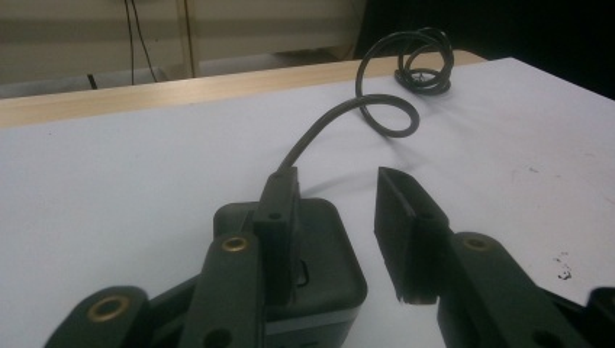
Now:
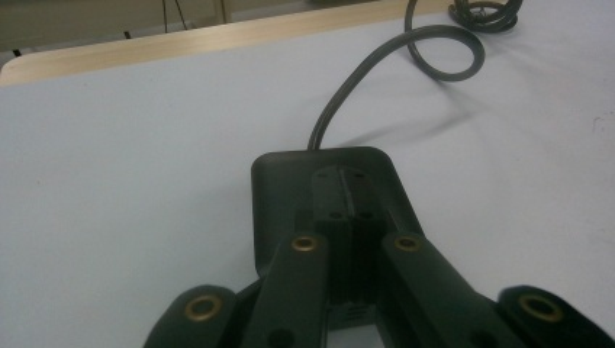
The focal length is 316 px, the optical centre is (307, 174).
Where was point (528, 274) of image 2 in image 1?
hidden
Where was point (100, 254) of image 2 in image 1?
[55, 306]
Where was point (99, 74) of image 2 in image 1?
[64, 124]
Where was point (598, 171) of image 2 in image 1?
[516, 217]
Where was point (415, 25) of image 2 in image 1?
[365, 88]
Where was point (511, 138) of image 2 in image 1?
[446, 188]
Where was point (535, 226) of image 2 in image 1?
hidden
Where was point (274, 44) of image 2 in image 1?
[239, 100]
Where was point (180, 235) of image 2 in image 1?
[140, 284]
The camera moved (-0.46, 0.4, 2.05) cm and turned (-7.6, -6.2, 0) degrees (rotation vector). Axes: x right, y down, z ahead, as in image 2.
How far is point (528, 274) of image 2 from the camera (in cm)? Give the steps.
Same point in image 1: hidden, so can't triangulate
Depth ≈ 16.7 cm
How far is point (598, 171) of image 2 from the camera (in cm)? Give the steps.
Same point in image 1: (516, 217)
Lens distortion: small
With the camera's turn undone = (516, 217) rotated by (7.6, 6.2, 0) degrees = (567, 177)
Shift in x = 567 − 598 = -31 px
Pixels from centre = 567 − 307 = 260 px
Depth = (focal length × move right − pixels from centre × move ahead) ÷ shift = (316 × (-0.46) − 260 × 2.05) ÷ (-31) = (-145.36 − 533) ÷ (-31) = -678.36 ÷ (-31) = 21.9 cm
